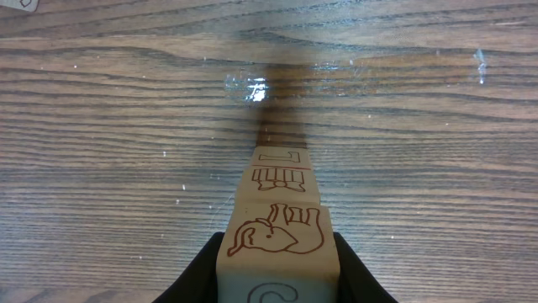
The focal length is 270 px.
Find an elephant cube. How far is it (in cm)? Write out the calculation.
Position in the image: (277, 260)
Edges: (218, 252), (336, 252)
Apparent size = 336 - 218 = 118 px
Actual size ≈ 3.2 cm
Depth = focal length * actual size / apparent size = 270 * 3.2 / 118 = 7.3 cm
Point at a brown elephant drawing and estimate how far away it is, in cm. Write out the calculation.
Position in the image: (288, 232)
Edges: (236, 230), (319, 227)
Apparent size = sqrt((319 - 236)^2 + (230 - 227)^2) = 83 px
Actual size ≈ 2.5 cm
Depth = focal length * actual size / apparent size = 270 * 2.5 / 83 = 8.1 cm
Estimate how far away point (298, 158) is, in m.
0.133
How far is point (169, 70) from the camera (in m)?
0.143
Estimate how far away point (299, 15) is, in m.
0.132
